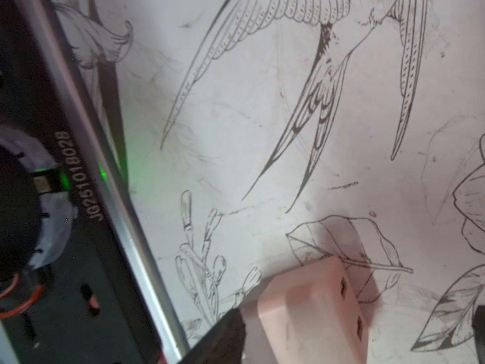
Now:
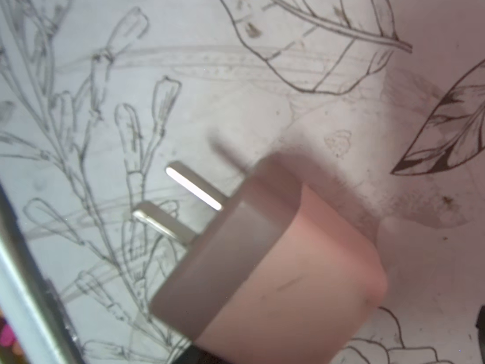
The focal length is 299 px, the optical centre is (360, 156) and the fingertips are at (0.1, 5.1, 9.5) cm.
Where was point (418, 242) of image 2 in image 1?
out of view
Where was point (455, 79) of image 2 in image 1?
[446, 286]
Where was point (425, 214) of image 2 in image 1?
out of view
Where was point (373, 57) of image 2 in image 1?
[388, 278]
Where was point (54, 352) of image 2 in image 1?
out of view
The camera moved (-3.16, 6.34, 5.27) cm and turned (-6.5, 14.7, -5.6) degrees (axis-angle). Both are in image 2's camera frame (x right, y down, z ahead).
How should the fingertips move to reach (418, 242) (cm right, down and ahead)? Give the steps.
Same point in image 1: out of view, so can't triangulate
Estimated depth ≈ 10.3 cm
Right of the camera ≈ 2.0 cm
Down from the camera ≈ 2.8 cm
Offset = (right, down, depth) − fingertips = (2.0, 2.8, 10.3) − (0.1, 5.1, 9.5) = (1.9, -2.3, 0.8) cm
Between the fingers? no
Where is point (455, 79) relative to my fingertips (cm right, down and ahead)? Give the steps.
Same point in image 1: (446, 286)
Lens distortion: small, but non-square pixels can throw off triangulation
Estimated depth ≈ 9.3 cm
Right of the camera = (x − centre x) × depth ÷ focal length = (455 − 360) × 9.3 ÷ 299 = 3.0 cm
Down from the camera = (y − centre y) × depth ÷ focal length = (79 − 156) × 9.3 ÷ 299 = -2.4 cm
Offset = (right, down, depth) − fingertips = (3.0, -2.4, 9.3) − (0.1, 5.1, 9.5) = (2.9, -7.5, -0.2) cm
Between the fingers? no
